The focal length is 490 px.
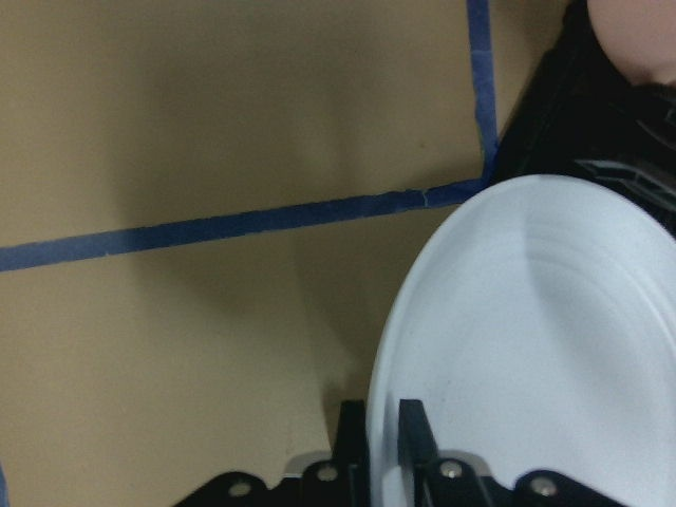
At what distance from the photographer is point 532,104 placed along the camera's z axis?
212 millimetres

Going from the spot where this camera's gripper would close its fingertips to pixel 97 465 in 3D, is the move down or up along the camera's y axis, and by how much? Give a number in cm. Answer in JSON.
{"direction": "down", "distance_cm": 3.4}

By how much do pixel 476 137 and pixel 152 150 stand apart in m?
0.138

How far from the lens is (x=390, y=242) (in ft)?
0.714

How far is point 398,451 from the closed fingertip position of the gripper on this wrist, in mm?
18

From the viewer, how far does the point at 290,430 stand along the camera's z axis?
0.224m

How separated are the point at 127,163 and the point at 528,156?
0.166m

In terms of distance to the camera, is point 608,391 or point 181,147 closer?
point 181,147

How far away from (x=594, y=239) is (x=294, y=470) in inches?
6.68

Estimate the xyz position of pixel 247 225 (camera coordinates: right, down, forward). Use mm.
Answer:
(-39, -13, 207)

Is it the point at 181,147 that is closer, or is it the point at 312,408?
the point at 181,147

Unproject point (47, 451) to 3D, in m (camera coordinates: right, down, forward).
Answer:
(-0.126, 0.084, 0.209)

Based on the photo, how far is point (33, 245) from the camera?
19.5 cm

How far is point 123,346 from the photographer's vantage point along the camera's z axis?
0.207 metres

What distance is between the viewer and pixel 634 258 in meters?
0.221

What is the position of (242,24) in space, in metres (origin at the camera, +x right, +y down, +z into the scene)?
(-0.039, -0.092, 0.195)

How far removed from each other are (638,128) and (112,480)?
10.21 inches

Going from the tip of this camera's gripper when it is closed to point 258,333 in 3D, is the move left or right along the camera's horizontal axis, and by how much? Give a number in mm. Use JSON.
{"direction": "left", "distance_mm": 49}

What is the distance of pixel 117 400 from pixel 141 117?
0.119 metres

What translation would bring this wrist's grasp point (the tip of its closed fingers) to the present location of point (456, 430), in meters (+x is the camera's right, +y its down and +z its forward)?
(0.035, 0.014, 0.039)

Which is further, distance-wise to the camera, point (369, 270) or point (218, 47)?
point (369, 270)

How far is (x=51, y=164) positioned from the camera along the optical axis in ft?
0.629

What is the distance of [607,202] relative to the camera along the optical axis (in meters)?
0.212

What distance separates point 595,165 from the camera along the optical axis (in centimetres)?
19.3

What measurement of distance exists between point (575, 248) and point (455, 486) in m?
0.144
